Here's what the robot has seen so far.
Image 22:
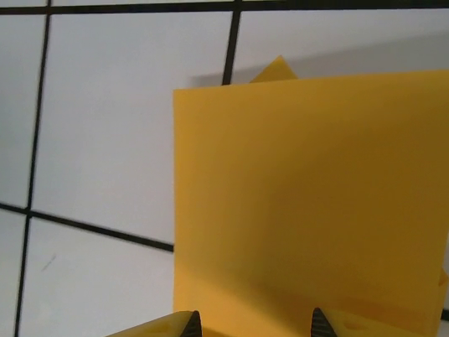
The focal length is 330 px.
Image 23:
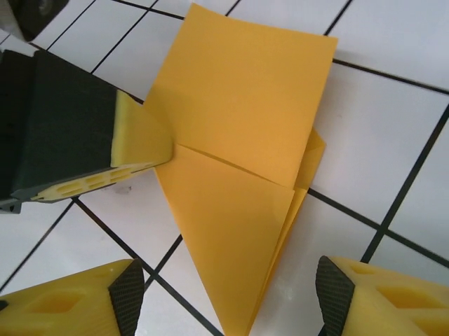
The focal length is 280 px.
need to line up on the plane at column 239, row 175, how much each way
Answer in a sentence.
Adjust 0.005 meters to the right and 0.004 meters up.
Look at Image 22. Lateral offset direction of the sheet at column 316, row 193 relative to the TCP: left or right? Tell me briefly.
Looks like right.
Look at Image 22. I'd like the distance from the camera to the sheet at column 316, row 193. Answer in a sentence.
The sheet at column 316, row 193 sits about 0.116 meters away.
